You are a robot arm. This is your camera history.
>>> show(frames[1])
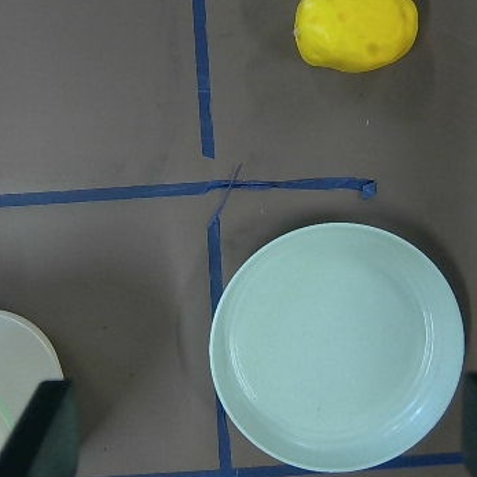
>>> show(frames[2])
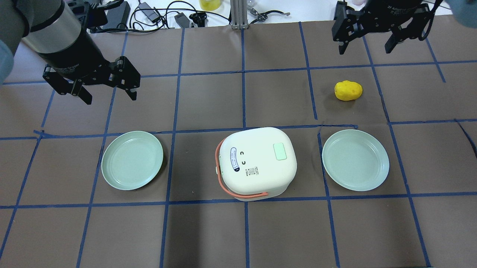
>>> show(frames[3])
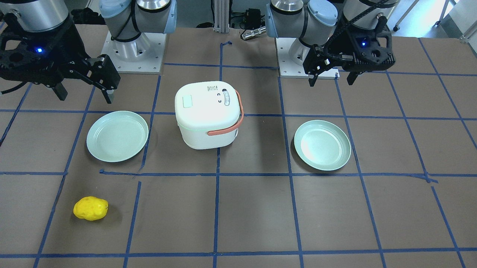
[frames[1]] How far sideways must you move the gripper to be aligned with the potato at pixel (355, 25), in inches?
The horizontal offset in the image from the tool tip to the potato at pixel (355, 25) is 3 inches right.
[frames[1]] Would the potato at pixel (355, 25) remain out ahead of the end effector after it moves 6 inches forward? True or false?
true
